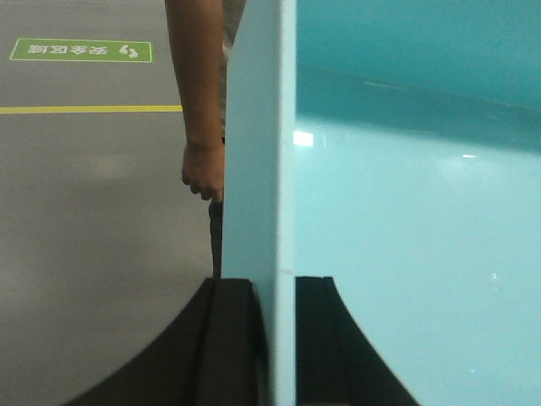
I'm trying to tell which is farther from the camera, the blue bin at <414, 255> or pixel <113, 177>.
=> pixel <113, 177>
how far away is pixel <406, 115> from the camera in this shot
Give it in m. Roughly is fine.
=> approximately 0.24 m
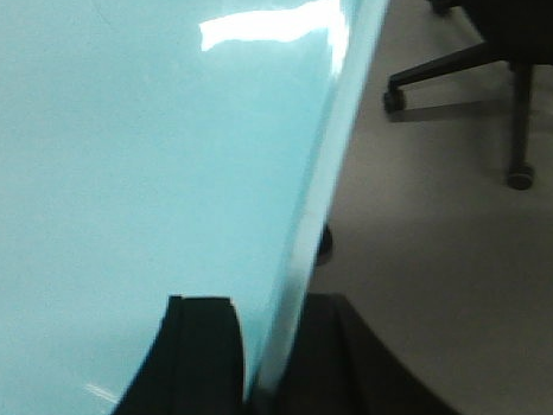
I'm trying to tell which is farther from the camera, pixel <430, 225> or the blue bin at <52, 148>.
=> pixel <430, 225>
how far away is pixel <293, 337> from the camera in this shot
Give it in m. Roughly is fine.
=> approximately 0.10 m
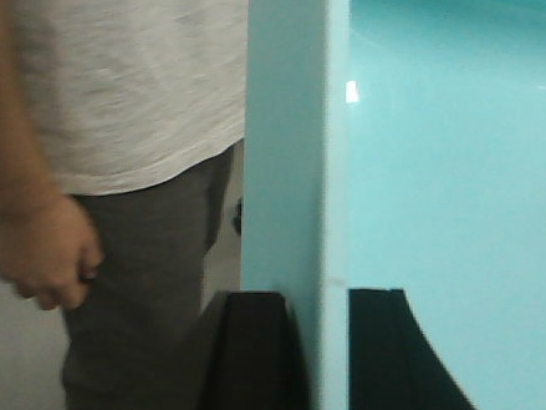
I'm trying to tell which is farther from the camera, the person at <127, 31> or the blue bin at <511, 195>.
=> the person
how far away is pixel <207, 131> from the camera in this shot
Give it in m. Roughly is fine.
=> approximately 0.62 m
